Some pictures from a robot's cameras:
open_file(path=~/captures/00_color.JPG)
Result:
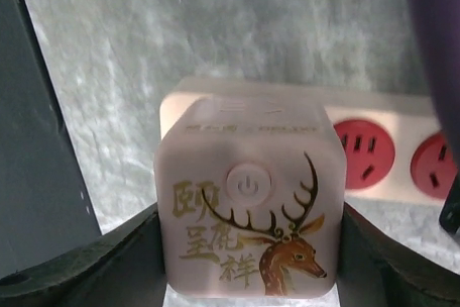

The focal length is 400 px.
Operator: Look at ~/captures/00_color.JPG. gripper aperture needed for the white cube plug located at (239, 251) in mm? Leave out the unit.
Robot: 55
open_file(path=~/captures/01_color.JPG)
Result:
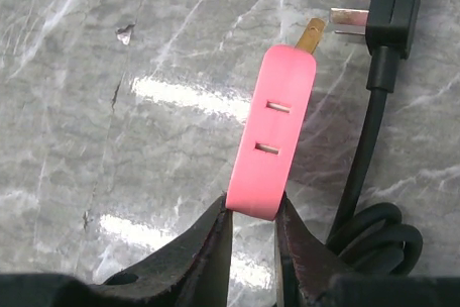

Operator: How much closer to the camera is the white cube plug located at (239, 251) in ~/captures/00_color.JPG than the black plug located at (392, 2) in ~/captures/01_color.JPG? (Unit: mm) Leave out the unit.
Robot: 34
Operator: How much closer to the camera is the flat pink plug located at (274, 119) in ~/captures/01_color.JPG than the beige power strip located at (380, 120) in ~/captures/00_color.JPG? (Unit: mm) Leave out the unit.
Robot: 59
